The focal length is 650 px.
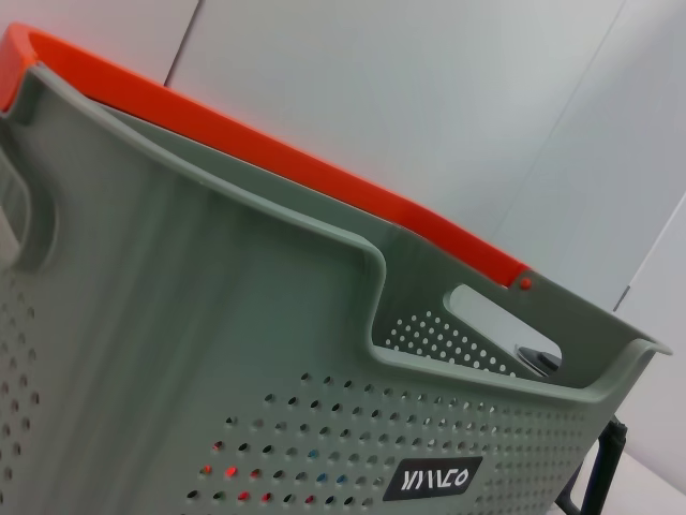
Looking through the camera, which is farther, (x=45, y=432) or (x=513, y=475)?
(x=513, y=475)

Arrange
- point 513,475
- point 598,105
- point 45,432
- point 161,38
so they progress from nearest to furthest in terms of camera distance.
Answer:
1. point 45,432
2. point 513,475
3. point 161,38
4. point 598,105

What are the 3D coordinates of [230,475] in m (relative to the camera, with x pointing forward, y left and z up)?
(0.228, 0.037, -0.074)

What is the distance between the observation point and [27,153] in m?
0.245

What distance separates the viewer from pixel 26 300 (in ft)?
0.755

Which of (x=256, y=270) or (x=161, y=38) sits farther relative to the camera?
(x=161, y=38)

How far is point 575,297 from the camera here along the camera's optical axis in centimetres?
45.7

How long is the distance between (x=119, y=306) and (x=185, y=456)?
5.4cm

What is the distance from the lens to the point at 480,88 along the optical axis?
1.879ft

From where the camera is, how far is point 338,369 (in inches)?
9.11

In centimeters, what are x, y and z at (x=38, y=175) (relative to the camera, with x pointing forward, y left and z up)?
(23.2, 10.5, 3.0)

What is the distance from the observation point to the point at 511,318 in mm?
788

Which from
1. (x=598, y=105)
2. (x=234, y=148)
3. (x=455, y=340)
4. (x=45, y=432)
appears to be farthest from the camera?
(x=598, y=105)

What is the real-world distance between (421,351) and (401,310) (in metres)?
0.039

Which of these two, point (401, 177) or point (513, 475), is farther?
point (401, 177)

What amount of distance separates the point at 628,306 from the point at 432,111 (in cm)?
56.5

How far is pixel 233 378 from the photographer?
20.9 centimetres

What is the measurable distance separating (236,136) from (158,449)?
0.900ft

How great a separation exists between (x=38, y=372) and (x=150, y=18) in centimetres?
24.1

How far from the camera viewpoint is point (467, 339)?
0.511 metres

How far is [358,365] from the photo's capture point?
0.234m

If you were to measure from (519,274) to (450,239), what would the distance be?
0.067 metres

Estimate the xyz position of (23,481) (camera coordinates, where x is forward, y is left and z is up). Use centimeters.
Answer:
(22.0, 10.5, -7.3)
